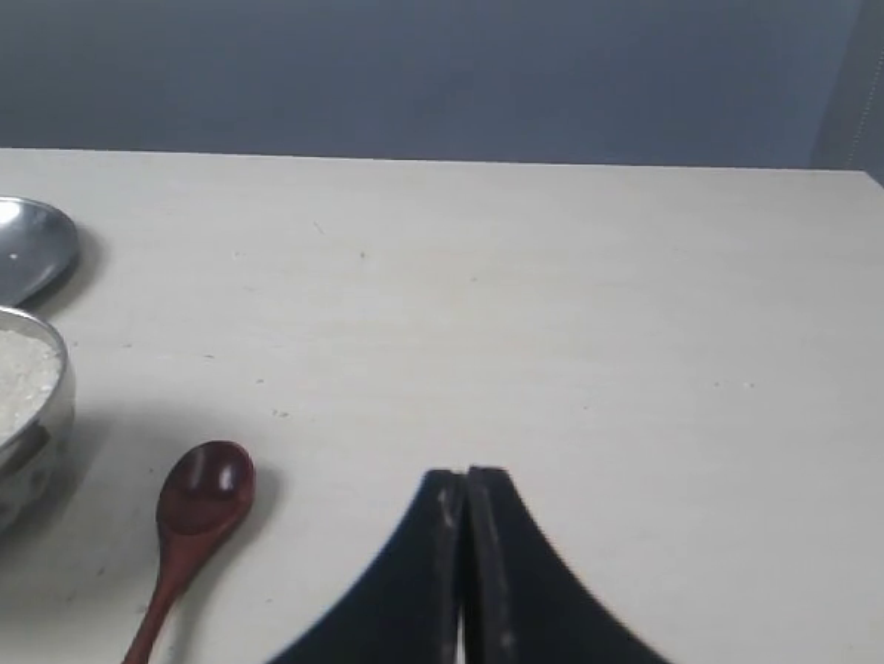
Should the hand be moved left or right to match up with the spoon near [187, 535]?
left
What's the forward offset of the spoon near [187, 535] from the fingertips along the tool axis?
15.7 centimetres
